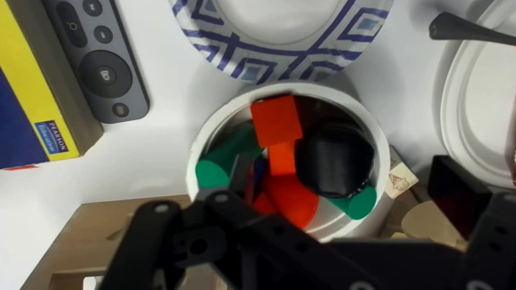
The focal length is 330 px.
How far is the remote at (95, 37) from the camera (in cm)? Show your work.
Physical size ≈ 4.8 cm
Opposite edges: (64, 51), (122, 25)
Size in the image = sqrt((122 - 64)^2 + (51 - 25)^2) = 64 px
Distance = focal length * physical size / size in the image = 330 * 4.8 / 64 = 24.8 cm
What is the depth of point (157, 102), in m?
0.276
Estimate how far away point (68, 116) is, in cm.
23.4
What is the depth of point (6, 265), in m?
0.351
